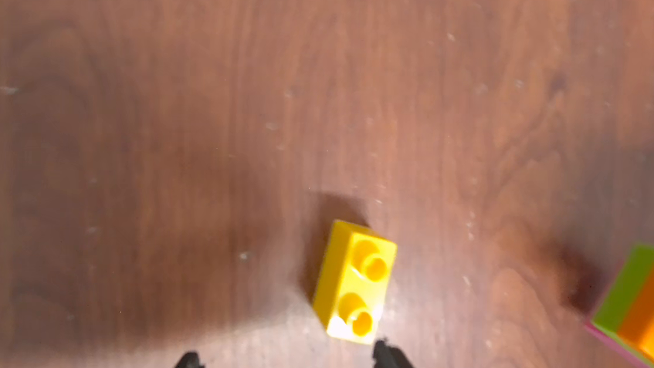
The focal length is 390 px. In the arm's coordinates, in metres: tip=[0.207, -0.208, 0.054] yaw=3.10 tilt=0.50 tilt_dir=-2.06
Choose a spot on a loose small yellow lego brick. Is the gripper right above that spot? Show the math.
Loose small yellow lego brick: at (355, 282)
Going straight down, the gripper lands at: (267, 292)
Gap right in the image ≈ 0.025 m
Gap up in the image ≈ 0.007 m
Image right, in the arm's axes = (cos(yaw), sin(yaw)) = (cos(3.10), sin(3.10)) = (-0.999, 0.042)
Image up, in the arm's axes = (-sin(yaw), cos(yaw)) = (-0.042, -0.999)
Move = gap right × image right + gap up × image up = 0.025 × (-0.999, 0.042) + 0.007 × (-0.042, -0.999) = (-0.025, -0.006) m
Goal = tip + move = (0.207, -0.208) + (-0.025, -0.006) = (0.182, -0.214) m
Distance to move = √((-0.025)² + (-0.006)²) = 0.026 m
Lined up (within 0.02 m)? 0.026 ≥ 0.02, so no
